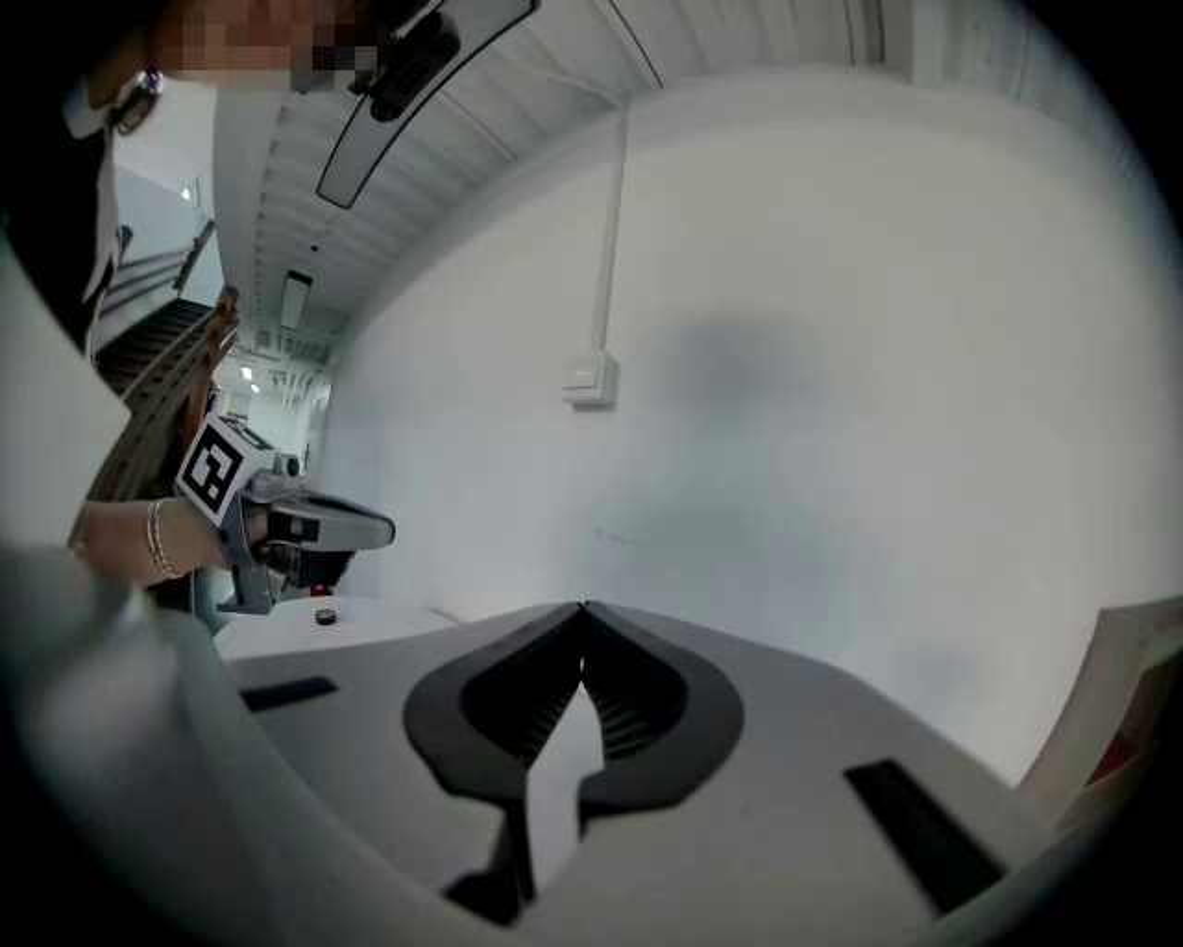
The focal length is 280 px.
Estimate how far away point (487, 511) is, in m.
0.622
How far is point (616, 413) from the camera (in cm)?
47.3
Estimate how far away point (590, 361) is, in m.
0.461
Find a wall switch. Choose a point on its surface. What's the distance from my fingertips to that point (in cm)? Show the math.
Where the fingertips would meet: at (571, 600), depth ≈ 10.7 cm
Wall switch: at (588, 380), depth ≈ 45.8 cm
Ahead = object depth - fingertip depth = 45.8 - 10.7 = 35.1 cm
Right of the fingertips ≈ 0.7 cm
Down from the fingertips ≈ -20.3 cm
Distance = √(ahead² + right² + down²) = √(35.1² + 0.7² + (-20.3)²) = 40.6 cm
